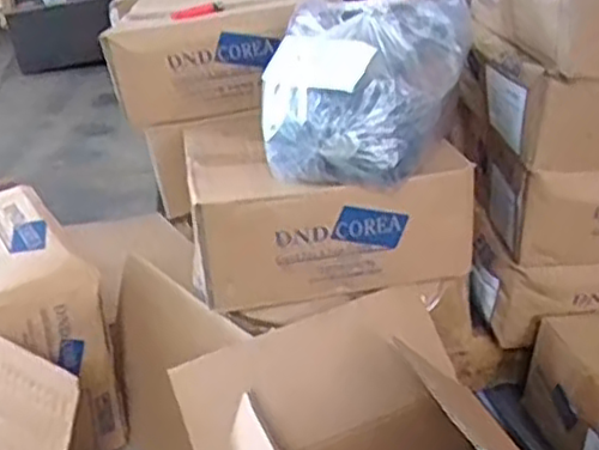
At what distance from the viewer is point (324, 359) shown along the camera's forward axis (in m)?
0.952

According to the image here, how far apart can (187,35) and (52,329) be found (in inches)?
17.47

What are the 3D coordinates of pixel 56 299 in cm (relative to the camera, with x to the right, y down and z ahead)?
(-29.5, 9.1, 99.0)

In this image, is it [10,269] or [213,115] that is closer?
[10,269]

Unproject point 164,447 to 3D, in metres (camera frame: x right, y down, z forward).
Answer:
(-0.179, 0.295, 1.068)

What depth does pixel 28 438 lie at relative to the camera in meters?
0.934

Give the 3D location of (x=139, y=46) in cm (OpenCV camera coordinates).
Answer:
(-22.5, -25.2, 114.6)

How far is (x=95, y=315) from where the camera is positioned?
1.020 meters

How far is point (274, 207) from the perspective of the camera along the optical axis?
0.905m

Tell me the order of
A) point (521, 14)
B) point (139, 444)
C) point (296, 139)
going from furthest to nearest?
point (139, 444) > point (521, 14) > point (296, 139)

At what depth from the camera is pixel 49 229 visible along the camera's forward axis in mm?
1102

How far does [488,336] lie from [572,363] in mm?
135

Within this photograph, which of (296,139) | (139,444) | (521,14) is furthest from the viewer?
(139,444)

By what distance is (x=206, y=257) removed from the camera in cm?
92.8

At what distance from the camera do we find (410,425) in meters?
0.938

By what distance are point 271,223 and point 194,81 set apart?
342 mm

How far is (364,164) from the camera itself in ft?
2.911

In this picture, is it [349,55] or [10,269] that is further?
[10,269]

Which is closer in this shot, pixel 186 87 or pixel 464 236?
pixel 464 236

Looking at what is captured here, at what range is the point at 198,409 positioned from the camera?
91.1cm

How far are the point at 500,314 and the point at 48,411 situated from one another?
588 millimetres

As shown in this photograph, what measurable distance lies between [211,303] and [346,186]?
0.215 meters

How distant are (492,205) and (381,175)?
0.997 feet
